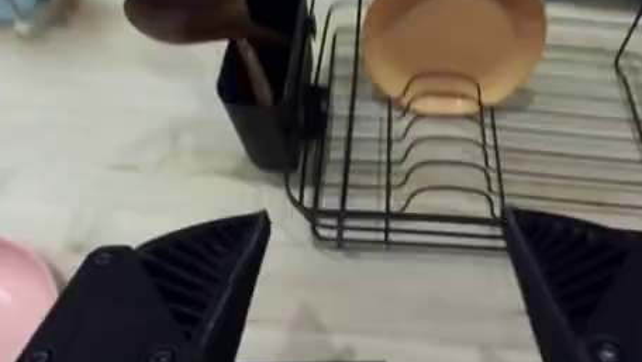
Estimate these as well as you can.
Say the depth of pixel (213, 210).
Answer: About 48.4 centimetres
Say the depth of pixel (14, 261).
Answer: About 45.5 centimetres
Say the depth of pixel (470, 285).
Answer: About 44.0 centimetres
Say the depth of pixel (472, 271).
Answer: About 44.6 centimetres
